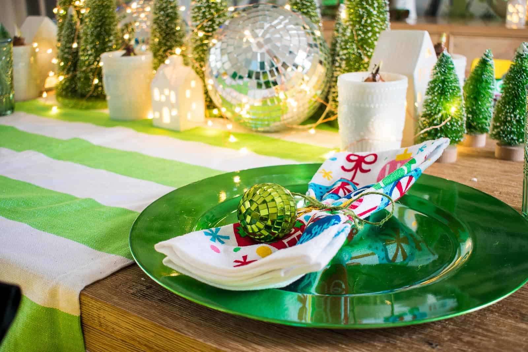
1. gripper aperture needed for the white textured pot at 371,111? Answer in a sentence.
The white textured pot at 371,111 measures 7.4 cm across.
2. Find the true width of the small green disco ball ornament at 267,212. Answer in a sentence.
To grasp the small green disco ball ornament at 267,212, the gripper must open about 4.9 cm.
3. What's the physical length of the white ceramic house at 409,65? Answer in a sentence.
The maximum extent of the white ceramic house at 409,65 is roughly 13.9 cm.
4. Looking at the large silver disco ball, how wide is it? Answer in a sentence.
The physical width of the large silver disco ball comes out to 15.8 cm.
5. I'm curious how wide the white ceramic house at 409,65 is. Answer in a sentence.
For the white ceramic house at 409,65, the width is 7.9 cm.
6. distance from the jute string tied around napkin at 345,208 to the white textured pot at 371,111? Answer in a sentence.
The vector from the jute string tied around napkin at 345,208 to the white textured pot at 371,111 has a length of 24.9 cm.
